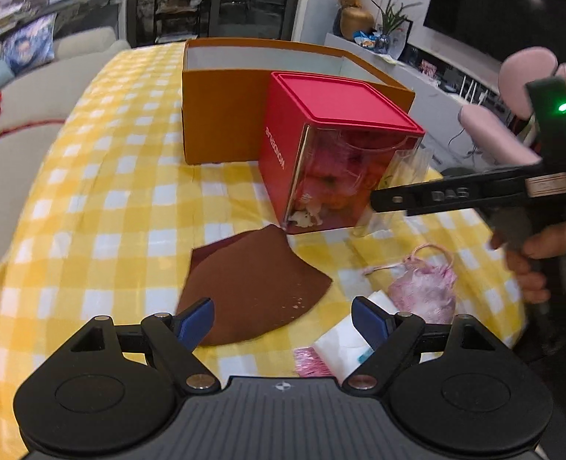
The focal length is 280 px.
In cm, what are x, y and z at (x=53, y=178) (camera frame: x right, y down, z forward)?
(-30.4, -7.1, 26.7)

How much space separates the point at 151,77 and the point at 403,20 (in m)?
2.16

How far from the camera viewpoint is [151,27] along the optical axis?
6.156ft

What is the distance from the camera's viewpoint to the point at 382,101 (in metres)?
0.25

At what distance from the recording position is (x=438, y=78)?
1566mm

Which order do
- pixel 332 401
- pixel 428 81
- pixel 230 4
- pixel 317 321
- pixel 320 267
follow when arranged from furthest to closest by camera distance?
pixel 230 4
pixel 428 81
pixel 320 267
pixel 317 321
pixel 332 401

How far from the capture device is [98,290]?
18.9 centimetres

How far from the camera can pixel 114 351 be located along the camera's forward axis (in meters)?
0.07

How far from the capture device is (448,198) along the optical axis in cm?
15.5

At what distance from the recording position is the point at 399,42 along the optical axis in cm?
174.9

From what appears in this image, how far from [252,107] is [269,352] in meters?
0.24

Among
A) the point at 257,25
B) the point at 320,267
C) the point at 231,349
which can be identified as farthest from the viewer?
the point at 257,25

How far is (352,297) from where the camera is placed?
228 mm

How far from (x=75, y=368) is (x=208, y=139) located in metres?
0.28

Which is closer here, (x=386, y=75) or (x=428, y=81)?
(x=386, y=75)

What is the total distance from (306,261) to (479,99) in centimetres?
182.8

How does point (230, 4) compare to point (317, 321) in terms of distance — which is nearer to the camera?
point (317, 321)

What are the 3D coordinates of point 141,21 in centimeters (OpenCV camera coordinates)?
(-132.8, -198.2, 177.9)

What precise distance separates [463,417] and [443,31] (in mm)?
2159

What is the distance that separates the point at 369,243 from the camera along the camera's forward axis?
10.73 inches

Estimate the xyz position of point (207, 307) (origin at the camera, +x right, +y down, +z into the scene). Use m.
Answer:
(-0.036, 0.037, 0.126)

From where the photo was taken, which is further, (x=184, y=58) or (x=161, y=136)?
(x=161, y=136)

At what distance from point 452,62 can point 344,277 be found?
2.04 m
